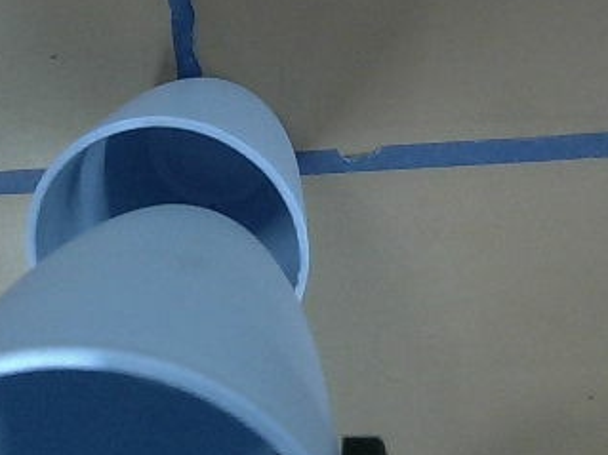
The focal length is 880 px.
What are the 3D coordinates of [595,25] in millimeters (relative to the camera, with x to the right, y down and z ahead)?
(104, -72, 313)

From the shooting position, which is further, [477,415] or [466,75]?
[477,415]

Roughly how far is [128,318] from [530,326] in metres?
0.255

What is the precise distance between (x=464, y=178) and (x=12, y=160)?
0.575 ft

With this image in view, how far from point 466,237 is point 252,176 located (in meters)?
0.086

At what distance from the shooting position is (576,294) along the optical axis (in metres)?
0.352

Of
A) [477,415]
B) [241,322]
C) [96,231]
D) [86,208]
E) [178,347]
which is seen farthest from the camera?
[477,415]

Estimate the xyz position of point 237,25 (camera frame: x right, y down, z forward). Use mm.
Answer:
(-24, -74, 317)

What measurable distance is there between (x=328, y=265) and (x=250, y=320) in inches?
7.78

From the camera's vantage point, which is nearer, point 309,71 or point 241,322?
point 241,322

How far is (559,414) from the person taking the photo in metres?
0.373

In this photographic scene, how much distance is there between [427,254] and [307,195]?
5.3cm

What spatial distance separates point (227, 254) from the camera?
0.183 m

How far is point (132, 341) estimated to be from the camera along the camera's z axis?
12.6cm

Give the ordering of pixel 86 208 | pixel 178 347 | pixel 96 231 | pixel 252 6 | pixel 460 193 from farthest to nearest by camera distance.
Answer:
pixel 460 193
pixel 252 6
pixel 86 208
pixel 96 231
pixel 178 347

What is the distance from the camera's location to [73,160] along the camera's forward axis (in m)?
0.246

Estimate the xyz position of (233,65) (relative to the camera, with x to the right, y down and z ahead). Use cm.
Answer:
(-2.6, -6.0, 32.3)

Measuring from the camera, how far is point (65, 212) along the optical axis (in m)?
0.262

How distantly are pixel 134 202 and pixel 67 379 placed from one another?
0.122 m

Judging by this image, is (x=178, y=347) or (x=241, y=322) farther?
(x=241, y=322)

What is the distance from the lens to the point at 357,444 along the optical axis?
15.7cm

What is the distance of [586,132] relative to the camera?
1.075ft

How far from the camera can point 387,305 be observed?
1.173 feet
